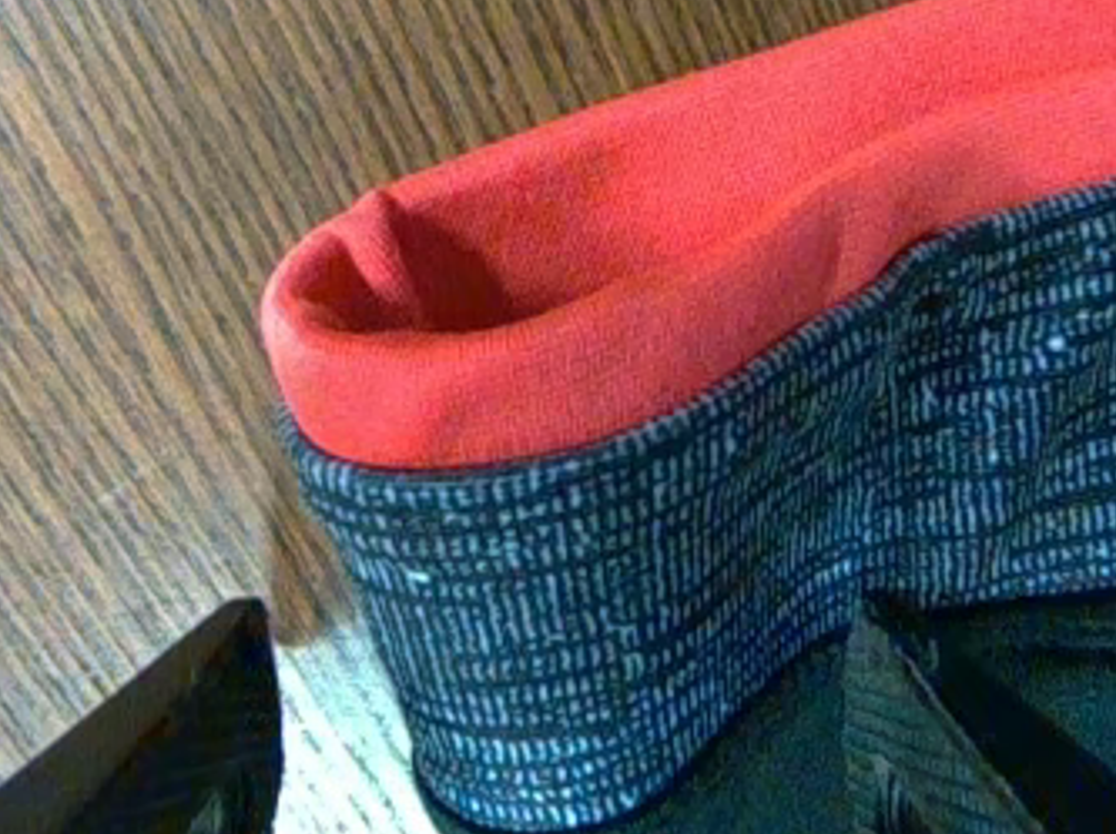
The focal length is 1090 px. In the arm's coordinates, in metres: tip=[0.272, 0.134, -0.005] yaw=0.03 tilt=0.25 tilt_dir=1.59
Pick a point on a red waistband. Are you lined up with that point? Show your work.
Red waistband: at (437, 383)
Where the gripper would land: (561, 654)
Error right in the picture ≈ -0.008 m
Error up in the picture ≈ 0.032 m
Picture right, in the arm's axes = (cos(yaw), sin(yaw)) = (cos(0.03), sin(0.03)) = (1.000, 0.030)
Picture up, in the arm's axes = (-sin(yaw), cos(yaw)) = (-0.030, 1.000)
Move = error right * picture right + error up * picture up = -0.008 * (1.000, 0.030) + 0.032 * (-0.030, 1.000) = (-0.009, 0.032) m
New position = tip + move = (0.272, 0.134) + (-0.009, 0.032) = (0.263, 0.166) m
Length of the move = sqrt((-0.009)^2 + 0.032^2) = 0.033 m
Lined up (within 0.02 m)? 0.033 >= 0.02, so no
